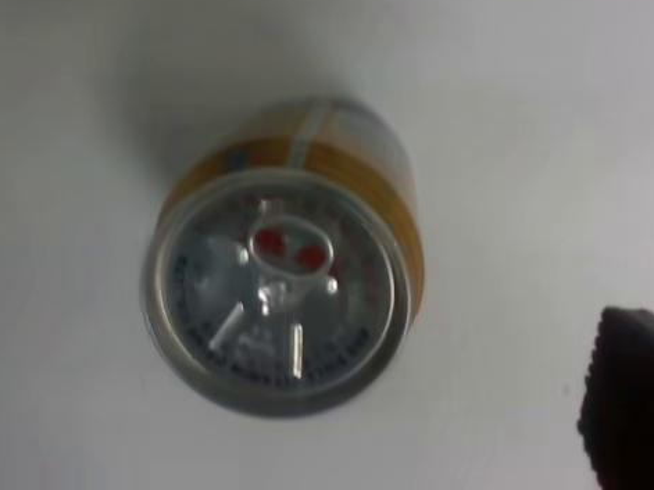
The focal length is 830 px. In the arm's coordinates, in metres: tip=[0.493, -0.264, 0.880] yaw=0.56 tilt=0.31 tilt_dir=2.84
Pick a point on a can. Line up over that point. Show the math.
Can: pixel (279, 263)
Spot straight below the gripper: (318, 255)
Offset right in the image ≈ -0.009 m
Offset up in the image ≈ -0.003 m
Image right, in the arm's axes = (cos(yaw), sin(yaw)) = (cos(0.56), sin(0.56)) = (0.847, 0.531)
Image up, in the arm's axes = (-sin(yaw), cos(yaw)) = (-0.531, 0.847)
Move = offset right × image right + offset up × image up = -0.009 × (0.847, 0.531) + (-0.003) × (-0.531, 0.847) = (-0.006, -0.007) m
New position = tip + move = (0.493, -0.264) + (-0.006, -0.007) = (0.487, -0.271) m
Length of the move = √((-0.006)² + (-0.007)²) = 0.009 m
Lined up before moving (within 0.02 m)? 0.009 < 0.02, so yes
